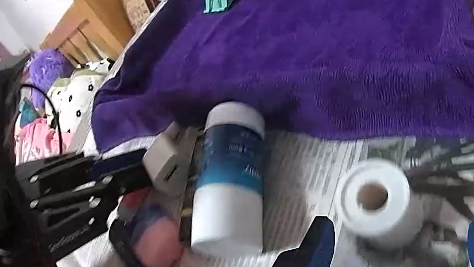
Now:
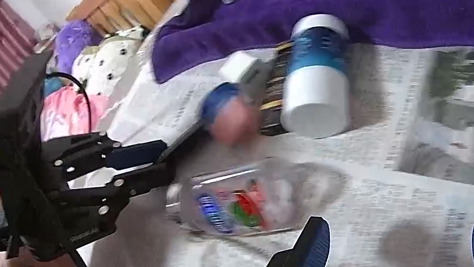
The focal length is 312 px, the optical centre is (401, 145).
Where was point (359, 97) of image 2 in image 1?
[280, 206]
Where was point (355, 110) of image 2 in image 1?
[275, 225]
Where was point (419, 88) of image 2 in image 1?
hidden
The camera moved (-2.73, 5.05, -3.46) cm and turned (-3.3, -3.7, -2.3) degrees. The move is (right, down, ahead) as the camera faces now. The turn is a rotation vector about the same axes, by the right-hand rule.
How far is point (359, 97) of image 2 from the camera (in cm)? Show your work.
Same point in image 1: (280, 206)
Lens distortion: too large to triangulate
Depth by eye ≈ 18.9 cm
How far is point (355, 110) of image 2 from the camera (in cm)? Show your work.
Same point in image 1: (275, 225)
Lens distortion: too large to triangulate
Depth by eye ≈ 18.5 cm
